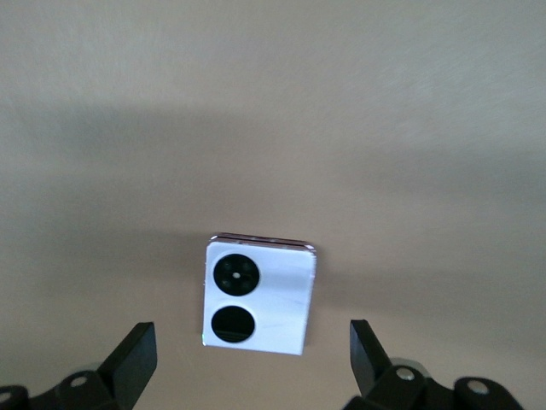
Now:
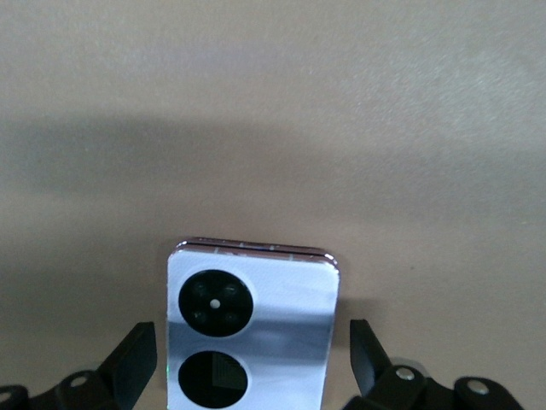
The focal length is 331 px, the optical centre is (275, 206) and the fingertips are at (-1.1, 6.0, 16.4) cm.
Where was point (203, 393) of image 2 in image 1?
[226, 332]
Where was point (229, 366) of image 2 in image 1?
[244, 315]
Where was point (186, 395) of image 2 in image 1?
[215, 334]
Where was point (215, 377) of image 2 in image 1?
[234, 322]
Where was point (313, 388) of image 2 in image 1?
[297, 330]
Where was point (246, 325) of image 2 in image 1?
[255, 288]
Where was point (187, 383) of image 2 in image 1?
[216, 326]
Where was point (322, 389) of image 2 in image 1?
[303, 331]
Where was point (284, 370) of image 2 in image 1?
[279, 318]
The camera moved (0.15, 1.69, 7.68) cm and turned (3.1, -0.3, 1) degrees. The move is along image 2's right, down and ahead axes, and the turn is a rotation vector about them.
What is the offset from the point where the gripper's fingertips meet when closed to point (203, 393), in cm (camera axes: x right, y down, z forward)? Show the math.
In image 1: (226, 332)
Lens distortion: small
Corrected for the turn = (226, 332) rotated by (-3.1, 0.3, -1) degrees = (229, 354)
Parallax in y = 354 - 393 = -39 px
Pixels from centre = 354 - 206 = 148 px
Depth = (focal length × move down - pixels from centre × move ahead) / parallax = (331 × 1.69 - 148 × 7.68) / (-39) = (559.39 - 1136.64) / (-39) = -577.25 / (-39) = 14.8 cm
Right of the camera = (x - centre x) × depth / focal length = (203 - 275) × 14.8 / 331 = -3.2 cm
Down from the camera = (y - centre y) × depth / focal length = (393 - 206) × 14.8 / 331 = 8.4 cm
Offset = (right, down, depth) - fingertips = (-3.2, 8.4, 14.8) - (-1.1, 6.0, 16.4) = (-2.1, 2.4, -1.6) cm
Between the fingers? no
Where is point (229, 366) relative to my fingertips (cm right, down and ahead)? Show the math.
In image 1: (244, 315)
Lens distortion: small
Corrected for the turn = (244, 315) rotated by (-3.1, 0.3, -1) degrees = (247, 336)
Parallax in y = 336 - 366 = -30 px
Pixels from centre = 336 - 206 = 130 px
Depth = (focal length × move down - pixels from centre × move ahead) / parallax = (331 × 1.69 - 130 × 7.68) / (-30) = (559.39 - 998.4) / (-30) = -439.01 / (-30) = 14.6 cm
Right of the camera = (x - centre x) × depth / focal length = (229 - 275) × 14.6 / 331 = -2.0 cm
Down from the camera = (y - centre y) × depth / focal length = (366 - 206) × 14.6 / 331 = 7.1 cm
Offset = (right, down, depth) - fingertips = (-2.0, 7.1, 14.6) - (-1.1, 6.0, 16.4) = (-0.9, 1.1, -1.8) cm
Between the fingers? yes
